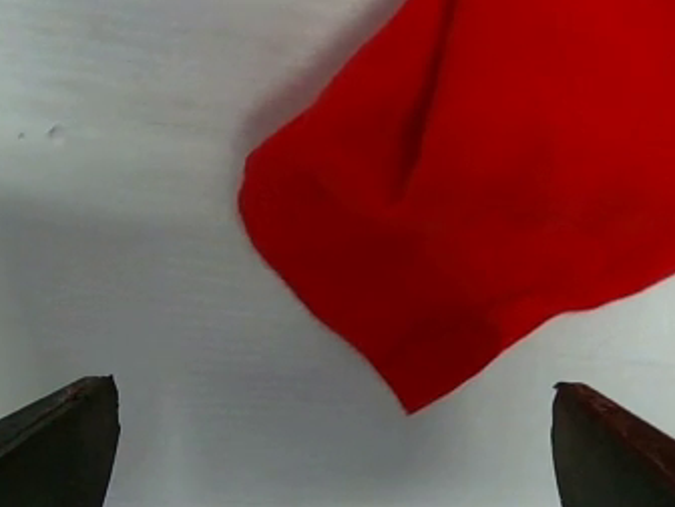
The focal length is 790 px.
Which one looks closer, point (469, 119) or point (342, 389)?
point (469, 119)

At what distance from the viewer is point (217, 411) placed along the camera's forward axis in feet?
0.616

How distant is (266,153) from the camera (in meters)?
0.154

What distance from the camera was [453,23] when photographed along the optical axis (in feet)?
0.478

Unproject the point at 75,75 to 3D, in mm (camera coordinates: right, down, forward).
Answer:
(-48, -32, 148)

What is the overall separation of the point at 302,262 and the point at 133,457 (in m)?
0.070

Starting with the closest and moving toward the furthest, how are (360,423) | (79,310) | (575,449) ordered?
1. (575,449)
2. (79,310)
3. (360,423)

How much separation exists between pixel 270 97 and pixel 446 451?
0.334 feet

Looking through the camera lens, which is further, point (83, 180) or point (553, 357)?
point (553, 357)

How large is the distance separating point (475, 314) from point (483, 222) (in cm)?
2.2

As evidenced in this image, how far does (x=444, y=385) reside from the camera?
0.593 feet

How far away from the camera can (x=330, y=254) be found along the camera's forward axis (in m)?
0.164

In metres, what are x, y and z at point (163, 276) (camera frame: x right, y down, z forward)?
(-0.037, 0.005, 0.170)

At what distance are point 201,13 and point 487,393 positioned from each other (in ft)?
0.358

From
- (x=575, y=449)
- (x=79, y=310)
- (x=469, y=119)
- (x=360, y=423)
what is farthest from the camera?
(x=360, y=423)

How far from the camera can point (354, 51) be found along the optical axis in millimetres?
150

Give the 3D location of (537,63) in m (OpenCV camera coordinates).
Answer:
(0.038, -0.035, 0.149)

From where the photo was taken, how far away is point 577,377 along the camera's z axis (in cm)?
19.1

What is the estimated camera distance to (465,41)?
0.147 metres

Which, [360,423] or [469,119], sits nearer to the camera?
[469,119]

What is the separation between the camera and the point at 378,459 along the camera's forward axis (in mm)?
200

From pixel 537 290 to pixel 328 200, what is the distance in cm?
5.2

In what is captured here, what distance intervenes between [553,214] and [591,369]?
49 mm
